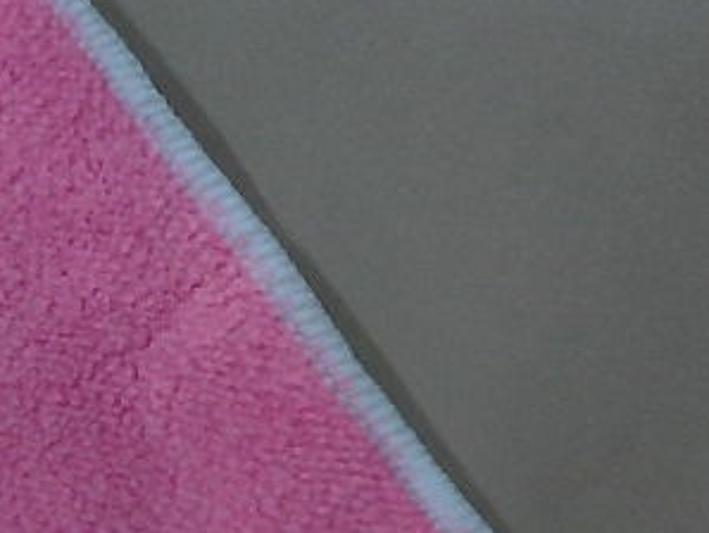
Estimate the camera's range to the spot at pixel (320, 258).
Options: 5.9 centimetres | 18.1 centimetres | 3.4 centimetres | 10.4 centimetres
18.1 centimetres
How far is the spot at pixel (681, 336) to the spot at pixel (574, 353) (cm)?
1.7 centimetres
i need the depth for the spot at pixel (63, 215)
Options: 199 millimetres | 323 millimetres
199 millimetres
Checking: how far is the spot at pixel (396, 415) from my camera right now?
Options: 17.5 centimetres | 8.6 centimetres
17.5 centimetres
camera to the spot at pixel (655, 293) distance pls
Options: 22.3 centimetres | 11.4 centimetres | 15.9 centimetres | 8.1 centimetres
15.9 centimetres
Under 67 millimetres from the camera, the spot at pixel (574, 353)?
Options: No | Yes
No
